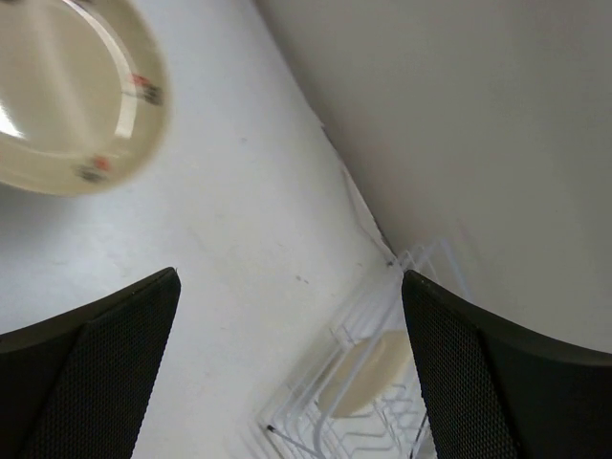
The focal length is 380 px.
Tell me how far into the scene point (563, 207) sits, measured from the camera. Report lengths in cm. 51.9 cm
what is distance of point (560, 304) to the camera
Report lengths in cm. 60.7 cm
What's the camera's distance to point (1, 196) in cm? 31.5 cm
